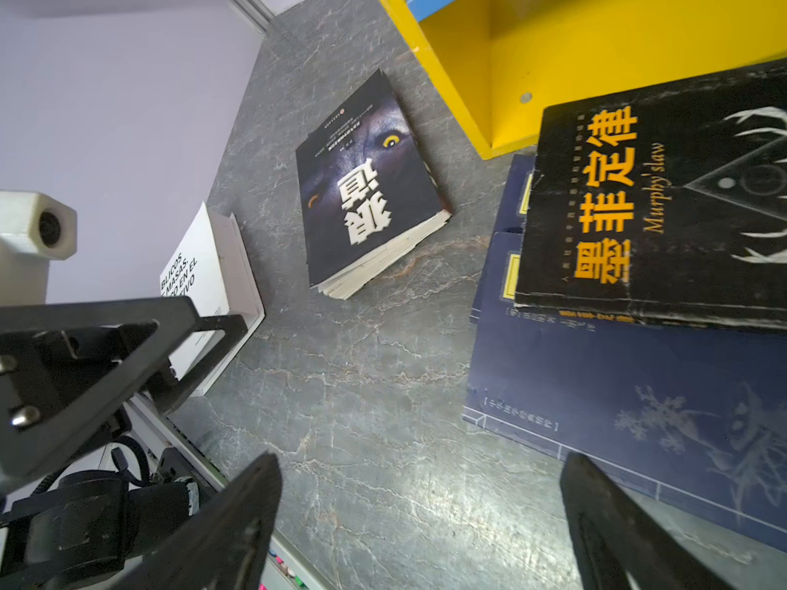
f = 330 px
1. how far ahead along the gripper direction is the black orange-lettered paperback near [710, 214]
~11.0 cm.
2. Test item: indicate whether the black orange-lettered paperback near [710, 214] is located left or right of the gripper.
Right.
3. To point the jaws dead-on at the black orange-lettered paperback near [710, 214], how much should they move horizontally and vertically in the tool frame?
Right: 15.6 cm / up: 4.0 cm.
